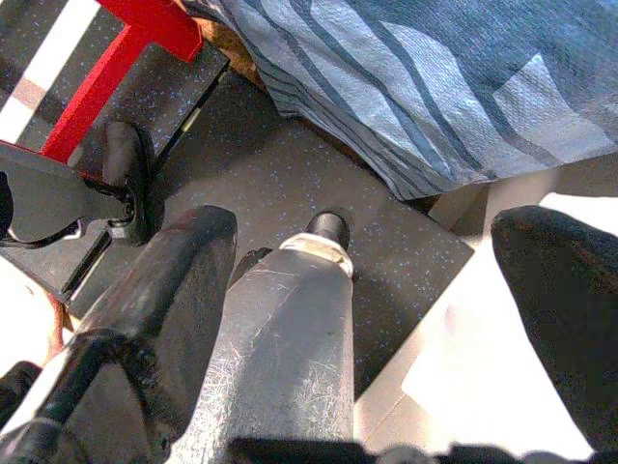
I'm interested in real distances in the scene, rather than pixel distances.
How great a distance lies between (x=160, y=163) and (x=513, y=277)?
63.5 centimetres

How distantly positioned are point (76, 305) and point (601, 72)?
0.764m

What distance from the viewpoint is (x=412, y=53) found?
254mm

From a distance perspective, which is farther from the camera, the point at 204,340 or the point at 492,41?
the point at 492,41

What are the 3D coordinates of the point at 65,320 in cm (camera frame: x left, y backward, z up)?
(46.8, -72.8, -17.6)

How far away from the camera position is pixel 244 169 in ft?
2.072

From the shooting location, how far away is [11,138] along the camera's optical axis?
0.643 m

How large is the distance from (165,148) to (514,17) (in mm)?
561

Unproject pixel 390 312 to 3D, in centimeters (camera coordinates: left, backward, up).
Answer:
(-12.8, -63.9, -14.0)

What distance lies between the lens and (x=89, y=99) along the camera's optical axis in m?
0.506

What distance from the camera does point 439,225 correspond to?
62.1cm

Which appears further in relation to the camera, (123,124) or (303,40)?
(123,124)

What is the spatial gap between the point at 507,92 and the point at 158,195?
1.831ft

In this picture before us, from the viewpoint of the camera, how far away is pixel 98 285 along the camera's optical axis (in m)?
0.663

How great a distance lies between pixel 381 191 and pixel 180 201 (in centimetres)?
33.1

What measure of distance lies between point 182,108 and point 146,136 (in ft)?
0.248

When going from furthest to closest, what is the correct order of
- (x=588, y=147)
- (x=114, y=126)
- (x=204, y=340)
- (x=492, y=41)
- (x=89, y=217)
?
(x=114, y=126) > (x=89, y=217) > (x=588, y=147) > (x=492, y=41) > (x=204, y=340)

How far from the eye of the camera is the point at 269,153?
626 millimetres

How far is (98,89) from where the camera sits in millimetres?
508

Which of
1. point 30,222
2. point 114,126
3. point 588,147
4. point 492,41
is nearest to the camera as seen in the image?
point 492,41

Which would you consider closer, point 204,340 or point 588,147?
point 204,340

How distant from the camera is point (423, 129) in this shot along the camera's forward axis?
0.333 metres

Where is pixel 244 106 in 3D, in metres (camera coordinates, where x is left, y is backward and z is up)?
(0.108, -0.620, 0.192)
